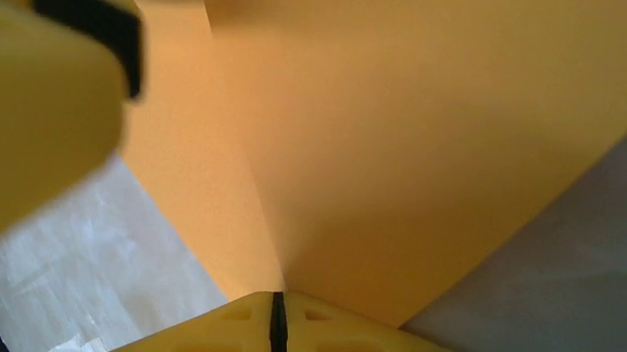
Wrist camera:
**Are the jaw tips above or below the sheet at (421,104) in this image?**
Below

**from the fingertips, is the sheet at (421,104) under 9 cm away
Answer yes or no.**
Yes

